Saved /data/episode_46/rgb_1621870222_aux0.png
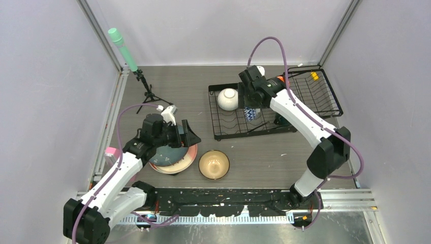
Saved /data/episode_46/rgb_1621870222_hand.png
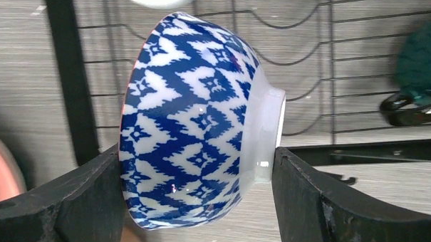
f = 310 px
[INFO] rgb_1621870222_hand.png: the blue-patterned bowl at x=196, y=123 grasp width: 6.8 cm
